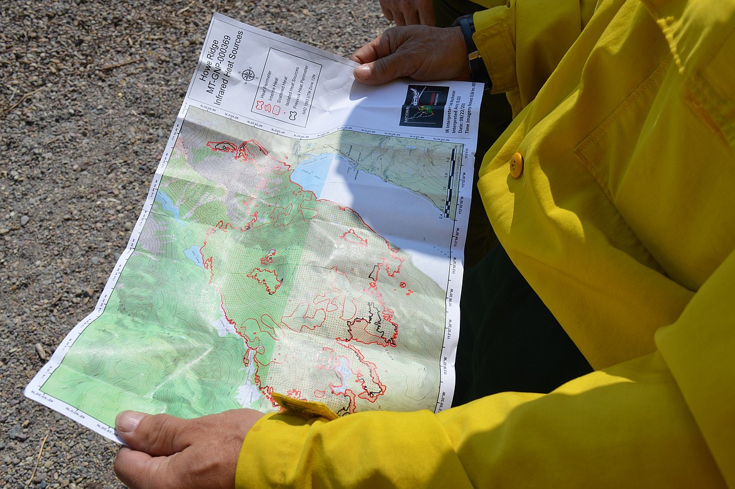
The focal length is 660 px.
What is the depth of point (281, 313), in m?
0.61
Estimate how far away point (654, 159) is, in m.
0.43
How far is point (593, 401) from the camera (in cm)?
40.3
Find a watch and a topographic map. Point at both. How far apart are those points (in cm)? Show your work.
Watch: at (473, 51), depth ≈ 72.3 cm
Topographic map: at (285, 246), depth ≈ 64.2 cm
Difference across the image ≈ 28.9 cm
Depth difference = 72.3 - 64.2 = 8.1 cm
Total distance = sqrt(difference across the image^2 + depth difference^2) = sqrt(28.9^2 + 8.1^2) = 30.0 cm
